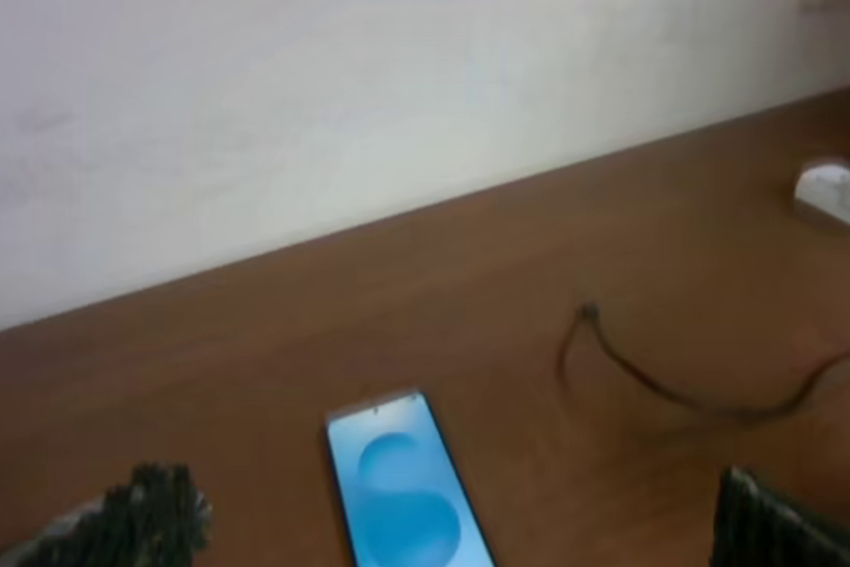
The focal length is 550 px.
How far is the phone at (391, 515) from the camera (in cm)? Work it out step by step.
Real size: about 7.3 cm
Edge pixels: (347, 528), (464, 495)
Apparent size = sqrt((464 - 347)^2 + (528 - 495)^2) = 122 px
Depth = focal length * real size / apparent size = 550 * 7.3 / 122 = 32.9 cm
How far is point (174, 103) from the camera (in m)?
0.459
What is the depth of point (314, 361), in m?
0.443
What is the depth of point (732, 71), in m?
0.736
